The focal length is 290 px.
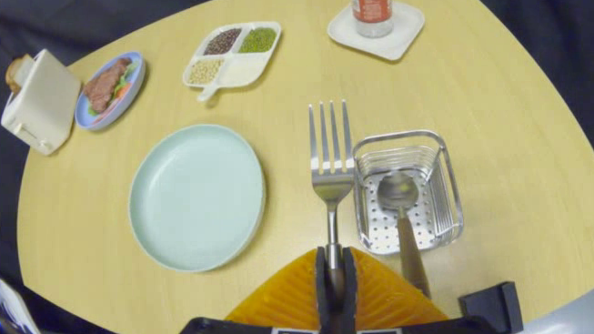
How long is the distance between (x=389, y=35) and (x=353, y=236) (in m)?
0.334

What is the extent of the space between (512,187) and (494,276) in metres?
0.114

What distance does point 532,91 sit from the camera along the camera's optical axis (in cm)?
29.0

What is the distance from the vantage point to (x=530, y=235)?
0.227 meters

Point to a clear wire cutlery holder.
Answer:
[448,200]

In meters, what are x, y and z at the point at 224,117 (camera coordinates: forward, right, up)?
(0.413, -0.107, 0.078)

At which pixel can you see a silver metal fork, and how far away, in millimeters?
[334,183], 150 millimeters

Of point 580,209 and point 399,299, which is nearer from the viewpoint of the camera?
point 399,299

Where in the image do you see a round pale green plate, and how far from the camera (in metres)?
(197,196), 0.359 metres

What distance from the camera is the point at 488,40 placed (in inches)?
13.52

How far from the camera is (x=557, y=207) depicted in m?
0.226

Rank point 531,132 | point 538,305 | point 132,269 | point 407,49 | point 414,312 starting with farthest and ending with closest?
point 407,49 > point 132,269 > point 531,132 > point 538,305 > point 414,312

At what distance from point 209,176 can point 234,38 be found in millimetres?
296

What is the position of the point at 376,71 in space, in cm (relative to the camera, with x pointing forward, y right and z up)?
(37.5, 10.8, 15.1)

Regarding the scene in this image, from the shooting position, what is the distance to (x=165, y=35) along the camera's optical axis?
0.588m

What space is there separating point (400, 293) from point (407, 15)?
47.4 cm

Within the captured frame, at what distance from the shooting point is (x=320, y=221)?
1.015ft

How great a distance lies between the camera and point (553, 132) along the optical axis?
0.260 meters

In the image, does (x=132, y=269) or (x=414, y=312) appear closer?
(x=414, y=312)

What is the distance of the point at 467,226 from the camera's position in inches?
10.16
